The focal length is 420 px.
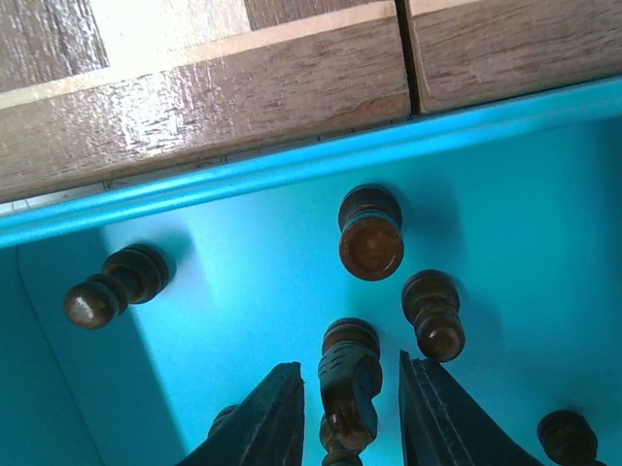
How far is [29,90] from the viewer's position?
9.2 centimetres

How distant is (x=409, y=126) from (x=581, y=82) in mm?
46

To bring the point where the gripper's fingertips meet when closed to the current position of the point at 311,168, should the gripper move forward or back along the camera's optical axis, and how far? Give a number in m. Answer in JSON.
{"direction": "back", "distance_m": 0.038}

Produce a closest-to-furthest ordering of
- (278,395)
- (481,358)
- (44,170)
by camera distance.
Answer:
(278,395)
(44,170)
(481,358)

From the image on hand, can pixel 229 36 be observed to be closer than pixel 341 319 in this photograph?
Yes

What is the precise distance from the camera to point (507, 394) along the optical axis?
121mm

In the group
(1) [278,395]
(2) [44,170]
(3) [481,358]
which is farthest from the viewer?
(3) [481,358]

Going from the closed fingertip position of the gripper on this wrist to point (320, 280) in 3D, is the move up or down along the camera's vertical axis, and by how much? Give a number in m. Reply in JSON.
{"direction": "up", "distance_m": 0.021}

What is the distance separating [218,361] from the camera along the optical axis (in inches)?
5.12

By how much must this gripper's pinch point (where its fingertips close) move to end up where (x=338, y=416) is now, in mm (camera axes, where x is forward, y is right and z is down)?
(-7, -5, 4)

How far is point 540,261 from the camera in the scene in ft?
0.358

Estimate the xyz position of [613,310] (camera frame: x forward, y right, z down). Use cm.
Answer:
(11.0, 8.6, 2.2)

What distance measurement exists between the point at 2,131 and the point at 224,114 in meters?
0.049

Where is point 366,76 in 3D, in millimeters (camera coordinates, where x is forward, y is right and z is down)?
(81, 11, -31)

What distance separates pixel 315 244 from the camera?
0.381 ft

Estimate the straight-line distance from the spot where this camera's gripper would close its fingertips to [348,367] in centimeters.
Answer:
0.5

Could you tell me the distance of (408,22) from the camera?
7.8cm

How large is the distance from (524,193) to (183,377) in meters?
0.114

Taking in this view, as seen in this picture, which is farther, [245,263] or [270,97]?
[245,263]

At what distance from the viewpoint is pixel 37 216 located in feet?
0.219

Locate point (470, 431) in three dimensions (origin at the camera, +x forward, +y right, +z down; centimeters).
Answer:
(5.9, 2.4, 2.9)

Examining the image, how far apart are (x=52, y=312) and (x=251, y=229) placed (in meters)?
0.067

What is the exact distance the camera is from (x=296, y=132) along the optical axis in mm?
86

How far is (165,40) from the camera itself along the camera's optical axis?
0.085 metres

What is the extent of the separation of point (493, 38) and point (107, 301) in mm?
101

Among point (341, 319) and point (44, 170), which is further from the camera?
point (341, 319)

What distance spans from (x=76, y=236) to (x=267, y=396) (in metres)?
0.081
